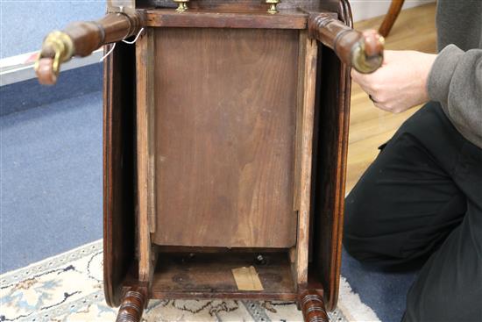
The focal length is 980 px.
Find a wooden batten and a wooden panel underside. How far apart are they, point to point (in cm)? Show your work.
Wooden batten: at (304, 153), depth ≈ 173.9 cm
Wooden panel underside: at (224, 137), depth ≈ 177.1 cm
Offset across the image ≈ 14.5 cm
Depth offset = 177.1 − 173.9 = 3.2 cm
Total distance = √(offset across the image² + depth offset²) = √(14.5² + 3.2²) = 14.8 cm
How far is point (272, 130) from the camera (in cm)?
177.5
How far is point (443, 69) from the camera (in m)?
1.669
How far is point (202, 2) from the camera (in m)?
1.801
